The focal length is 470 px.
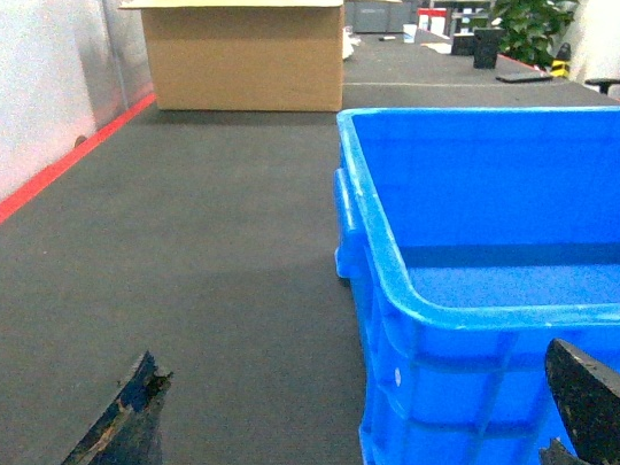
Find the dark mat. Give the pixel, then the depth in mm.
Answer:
(186, 271), 527 mm

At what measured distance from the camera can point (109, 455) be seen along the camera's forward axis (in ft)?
0.25

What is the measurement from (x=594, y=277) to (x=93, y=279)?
0.55m

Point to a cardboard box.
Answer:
[248,53]

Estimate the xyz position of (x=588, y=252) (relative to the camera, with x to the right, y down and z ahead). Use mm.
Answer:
(321, 23, 532)

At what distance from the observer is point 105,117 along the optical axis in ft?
3.64

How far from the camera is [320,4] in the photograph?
3.177 ft

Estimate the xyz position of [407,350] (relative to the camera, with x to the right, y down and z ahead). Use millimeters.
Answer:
(44, 54, 209)

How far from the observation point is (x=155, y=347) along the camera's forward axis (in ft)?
1.35

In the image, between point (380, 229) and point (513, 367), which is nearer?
point (513, 367)

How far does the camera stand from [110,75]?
1147 millimetres

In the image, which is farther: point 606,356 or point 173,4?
point 173,4

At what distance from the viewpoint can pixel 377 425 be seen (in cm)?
27.7

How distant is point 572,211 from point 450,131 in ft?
0.59

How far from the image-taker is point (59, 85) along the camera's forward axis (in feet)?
3.03

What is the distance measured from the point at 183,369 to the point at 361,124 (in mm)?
289

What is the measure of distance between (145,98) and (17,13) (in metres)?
0.55

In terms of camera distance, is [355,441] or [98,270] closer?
[355,441]

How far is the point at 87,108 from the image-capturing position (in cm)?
102.6
